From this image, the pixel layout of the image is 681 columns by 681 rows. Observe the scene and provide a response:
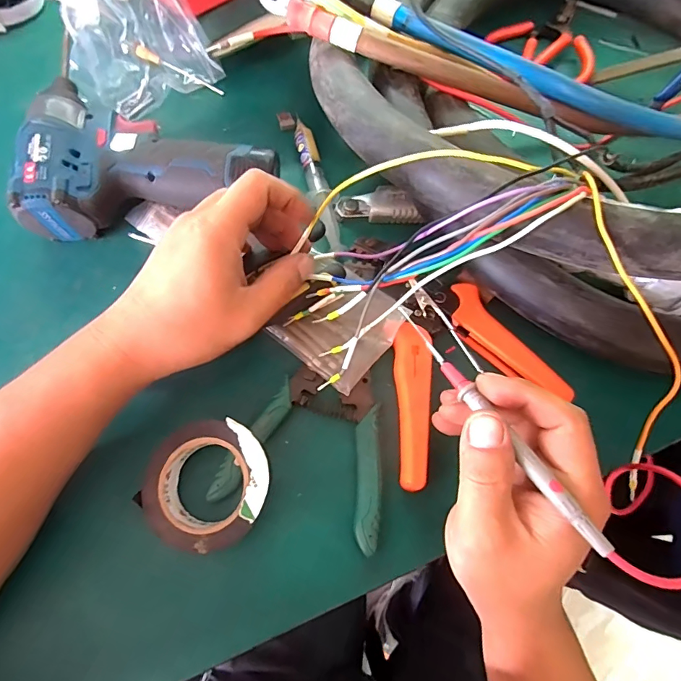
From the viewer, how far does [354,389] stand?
0.944ft

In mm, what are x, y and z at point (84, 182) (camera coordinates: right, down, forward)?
(-181, -112, 304)

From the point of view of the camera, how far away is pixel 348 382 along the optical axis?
282 mm

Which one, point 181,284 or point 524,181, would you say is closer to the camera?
point 181,284

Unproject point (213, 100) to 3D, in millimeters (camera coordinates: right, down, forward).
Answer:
(-123, -233, 415)

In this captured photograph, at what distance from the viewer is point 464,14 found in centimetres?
42.1

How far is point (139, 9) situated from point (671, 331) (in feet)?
1.53

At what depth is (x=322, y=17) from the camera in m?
0.33

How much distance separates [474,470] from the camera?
19.4 cm

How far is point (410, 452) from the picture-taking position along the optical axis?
0.26 meters

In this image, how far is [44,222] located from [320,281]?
7.91 inches

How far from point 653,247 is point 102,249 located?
376mm

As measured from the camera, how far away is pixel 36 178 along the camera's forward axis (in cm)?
28.9

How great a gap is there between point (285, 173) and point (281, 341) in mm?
174

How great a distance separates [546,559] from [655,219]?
0.20 metres

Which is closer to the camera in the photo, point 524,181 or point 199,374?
point 524,181

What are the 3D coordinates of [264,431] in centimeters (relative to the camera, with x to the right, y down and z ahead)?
(-4.9, 5.8, 27.4)

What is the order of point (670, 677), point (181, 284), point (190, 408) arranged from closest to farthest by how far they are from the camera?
point (181, 284)
point (190, 408)
point (670, 677)

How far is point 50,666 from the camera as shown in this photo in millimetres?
226

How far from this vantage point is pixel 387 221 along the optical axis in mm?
351

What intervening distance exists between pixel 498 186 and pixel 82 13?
368mm

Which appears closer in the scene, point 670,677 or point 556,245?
point 556,245

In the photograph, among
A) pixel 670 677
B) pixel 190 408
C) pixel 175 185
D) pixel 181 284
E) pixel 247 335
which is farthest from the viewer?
pixel 670 677
